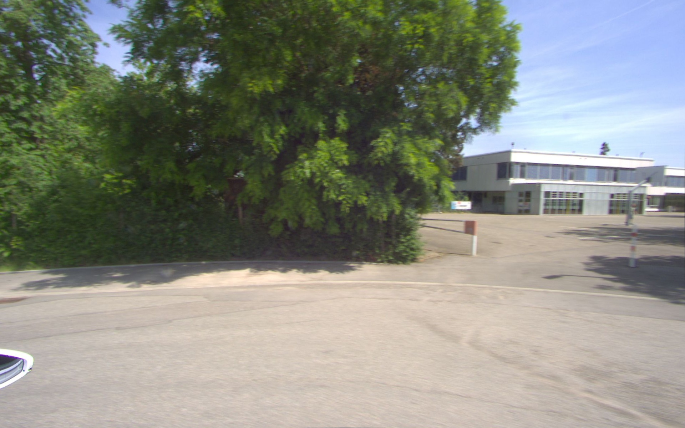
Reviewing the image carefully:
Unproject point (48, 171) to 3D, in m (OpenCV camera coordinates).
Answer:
(-8.70, -1.40, 10.34)

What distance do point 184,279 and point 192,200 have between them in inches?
113

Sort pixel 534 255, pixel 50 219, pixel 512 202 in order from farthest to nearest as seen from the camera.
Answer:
pixel 512 202 > pixel 534 255 > pixel 50 219

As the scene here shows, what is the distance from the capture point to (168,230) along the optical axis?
945 cm

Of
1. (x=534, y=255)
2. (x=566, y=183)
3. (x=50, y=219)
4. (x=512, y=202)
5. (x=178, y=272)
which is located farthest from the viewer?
(x=566, y=183)

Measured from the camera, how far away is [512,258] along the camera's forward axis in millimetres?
10176

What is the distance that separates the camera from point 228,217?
991 centimetres

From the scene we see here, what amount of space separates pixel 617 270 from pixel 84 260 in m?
13.4

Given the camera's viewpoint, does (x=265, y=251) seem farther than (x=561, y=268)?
Yes

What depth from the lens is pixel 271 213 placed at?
992 cm

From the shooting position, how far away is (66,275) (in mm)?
8215

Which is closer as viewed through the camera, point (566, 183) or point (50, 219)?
point (50, 219)

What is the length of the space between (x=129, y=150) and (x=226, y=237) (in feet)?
10.4

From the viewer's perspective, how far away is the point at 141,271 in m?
8.65

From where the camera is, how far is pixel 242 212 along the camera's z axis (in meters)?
9.93

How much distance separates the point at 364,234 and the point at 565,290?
15.7ft

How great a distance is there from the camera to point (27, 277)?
317 inches

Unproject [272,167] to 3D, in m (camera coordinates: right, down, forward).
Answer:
(-1.70, -1.22, 8.39)

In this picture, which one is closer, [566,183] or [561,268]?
[561,268]

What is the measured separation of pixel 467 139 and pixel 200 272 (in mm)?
9310

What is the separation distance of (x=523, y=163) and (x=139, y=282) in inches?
1910

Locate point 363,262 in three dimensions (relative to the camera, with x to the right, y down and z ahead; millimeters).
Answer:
(579, 1126, 9698)

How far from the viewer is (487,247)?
40.4 ft
